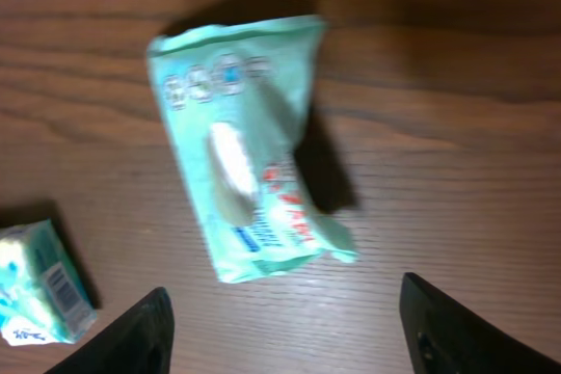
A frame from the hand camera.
If this image were a map with north pointing down, which of the teal packet at <230, 72> or the green packet at <15, 260> would lie further north?

the green packet

Which direction, right or left from the camera's perspective, does the green packet at <15, 260> travel if someone pushes it directly away from the teal packet at <230, 72>?

left

Sliding the teal packet at <230, 72> straight sideways in the image until it meets the green packet at <15, 260>, which direction would it travel: right or left?

left

Scanning the photo from top to bottom, which of the teal packet at <230, 72> or the green packet at <15, 260> would you reach first?

the teal packet

